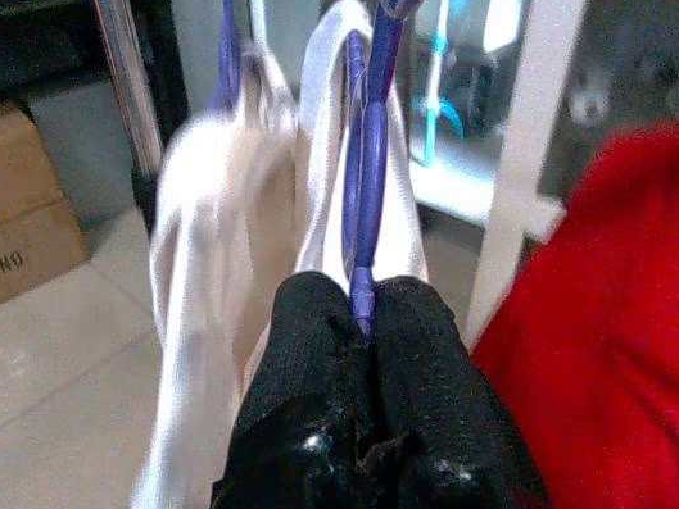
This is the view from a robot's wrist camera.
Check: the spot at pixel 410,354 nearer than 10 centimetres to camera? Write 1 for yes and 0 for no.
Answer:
1
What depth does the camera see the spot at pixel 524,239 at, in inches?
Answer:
Approximately 33.0 inches
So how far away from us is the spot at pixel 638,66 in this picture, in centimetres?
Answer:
Approximately 66.0 centimetres
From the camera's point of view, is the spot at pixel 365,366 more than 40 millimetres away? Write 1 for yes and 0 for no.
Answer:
1
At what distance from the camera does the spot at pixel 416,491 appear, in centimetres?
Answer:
Approximately 5.9 centimetres
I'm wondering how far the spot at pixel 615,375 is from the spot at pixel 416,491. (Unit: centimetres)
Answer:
Approximately 22.3 centimetres
